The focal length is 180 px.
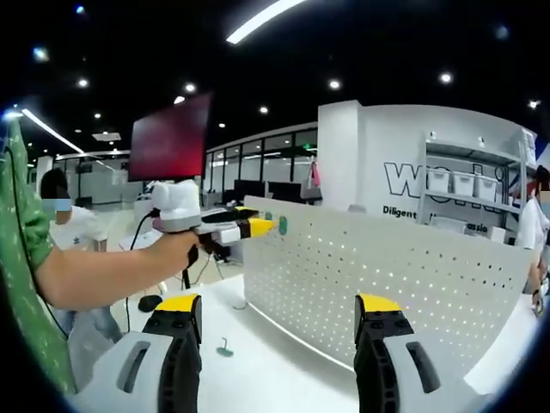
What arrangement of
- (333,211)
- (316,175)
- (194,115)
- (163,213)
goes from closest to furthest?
(163,213), (333,211), (194,115), (316,175)

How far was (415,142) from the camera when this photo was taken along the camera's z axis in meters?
1.862

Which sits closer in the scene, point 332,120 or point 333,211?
point 333,211

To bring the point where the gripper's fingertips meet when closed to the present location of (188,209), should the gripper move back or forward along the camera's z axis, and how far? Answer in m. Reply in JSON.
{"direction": "forward", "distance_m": 0.113}

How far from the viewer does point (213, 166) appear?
5817 mm

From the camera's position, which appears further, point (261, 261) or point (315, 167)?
point (315, 167)

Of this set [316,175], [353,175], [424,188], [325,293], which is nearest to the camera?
[325,293]

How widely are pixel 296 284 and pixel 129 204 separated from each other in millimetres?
6473

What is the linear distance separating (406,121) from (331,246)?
2722mm

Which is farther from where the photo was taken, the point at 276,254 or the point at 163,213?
the point at 276,254

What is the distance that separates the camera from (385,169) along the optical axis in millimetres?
2251

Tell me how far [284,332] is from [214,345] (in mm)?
203

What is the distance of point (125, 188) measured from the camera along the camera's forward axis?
4401mm

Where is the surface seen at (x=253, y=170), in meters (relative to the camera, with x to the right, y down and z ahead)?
(-0.674, -1.178, 4.972)

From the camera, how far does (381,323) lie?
6.0 centimetres

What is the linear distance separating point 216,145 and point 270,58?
14.162 feet

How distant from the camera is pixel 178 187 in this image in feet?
0.748

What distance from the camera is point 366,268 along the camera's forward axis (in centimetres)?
28.3

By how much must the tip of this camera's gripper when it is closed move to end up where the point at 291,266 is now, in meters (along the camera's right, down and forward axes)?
(0.021, 0.070, 0.286)

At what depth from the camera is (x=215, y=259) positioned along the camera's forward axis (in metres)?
2.519

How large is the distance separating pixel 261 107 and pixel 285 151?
1312mm

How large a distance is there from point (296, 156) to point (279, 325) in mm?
3854

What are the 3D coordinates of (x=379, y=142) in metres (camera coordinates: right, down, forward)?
(1.509, -1.050, 2.259)

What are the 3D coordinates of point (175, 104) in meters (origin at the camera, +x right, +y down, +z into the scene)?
(-0.456, -0.483, 0.609)

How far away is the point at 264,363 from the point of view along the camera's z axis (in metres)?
0.327

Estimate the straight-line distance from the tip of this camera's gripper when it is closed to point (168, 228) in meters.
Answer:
0.207

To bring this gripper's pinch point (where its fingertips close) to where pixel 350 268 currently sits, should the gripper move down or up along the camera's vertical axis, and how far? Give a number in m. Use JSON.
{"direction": "down", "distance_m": 0.046}
